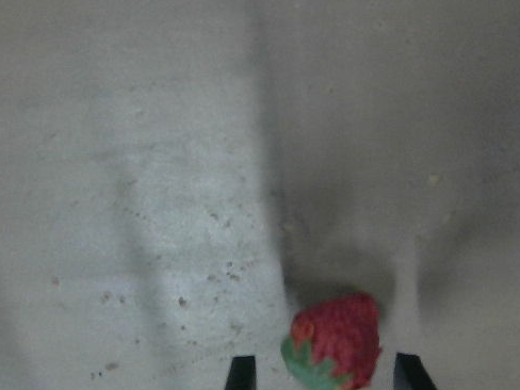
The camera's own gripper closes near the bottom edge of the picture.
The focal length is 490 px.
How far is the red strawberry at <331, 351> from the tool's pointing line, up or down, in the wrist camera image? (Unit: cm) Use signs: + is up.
+1.3
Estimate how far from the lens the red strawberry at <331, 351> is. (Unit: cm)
15.7
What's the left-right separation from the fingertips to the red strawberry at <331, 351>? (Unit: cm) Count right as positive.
+0.2
